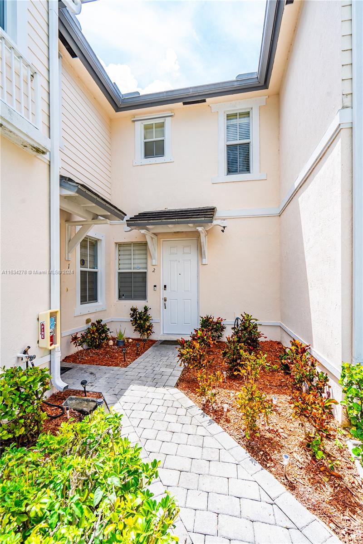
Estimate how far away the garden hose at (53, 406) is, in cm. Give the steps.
Endpoints: (42, 402), (64, 409)
Actual size ≈ 28.4 cm
Size in the image = √((64 − 42)² + (409 − 402)²) = 23 px
Focal length ≈ 240 px
Depth = focal length × actual size / size in the image = 240 × 28.4 / 23 = 296.3 cm
